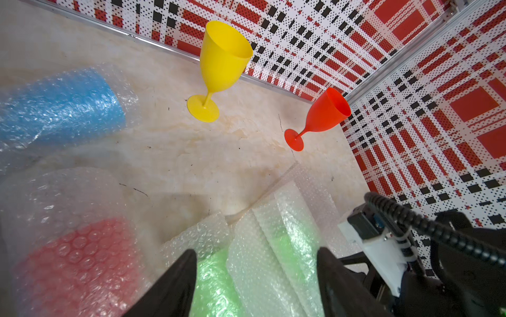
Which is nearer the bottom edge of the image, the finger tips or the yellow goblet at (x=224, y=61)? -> the finger tips
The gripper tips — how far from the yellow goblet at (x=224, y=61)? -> 28.1 centimeters
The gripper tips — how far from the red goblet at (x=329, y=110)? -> 39.2 centimeters
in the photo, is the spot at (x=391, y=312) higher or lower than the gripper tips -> lower
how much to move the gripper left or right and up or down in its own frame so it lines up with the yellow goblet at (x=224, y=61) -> 5.1 centimeters to the left, 8.8 centimeters up
